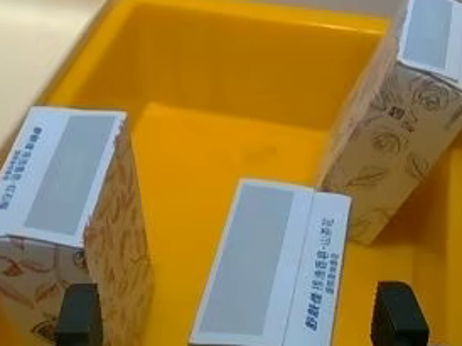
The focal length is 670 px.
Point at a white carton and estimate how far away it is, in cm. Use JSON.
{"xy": [265, 323], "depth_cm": 16.8}
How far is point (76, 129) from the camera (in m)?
0.22
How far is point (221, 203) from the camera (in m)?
0.34
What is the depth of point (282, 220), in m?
0.19
